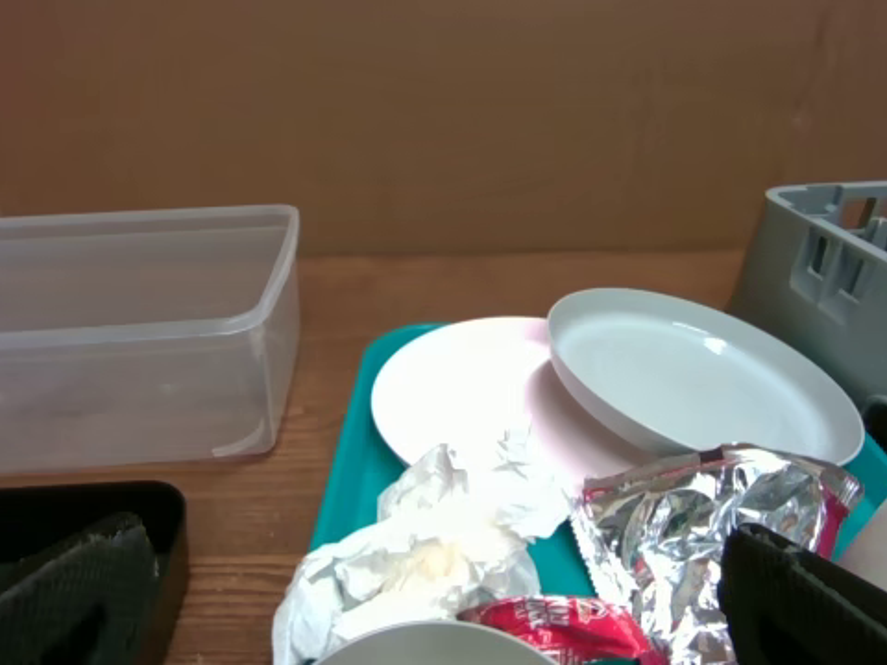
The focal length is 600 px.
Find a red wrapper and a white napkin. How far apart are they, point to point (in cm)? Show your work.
Red wrapper: at (581, 628), depth ≈ 23.7 cm
White napkin: at (479, 499), depth ≈ 24.7 cm
Gap across the image ≈ 6.3 cm
Depth gap = 24.7 - 23.7 = 1.0 cm
Distance = √(gap across the image² + depth gap²) = √(6.3² + 1.0²) = 6.4 cm
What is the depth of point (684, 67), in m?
0.539
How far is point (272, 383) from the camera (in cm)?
35.0
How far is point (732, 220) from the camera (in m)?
0.610
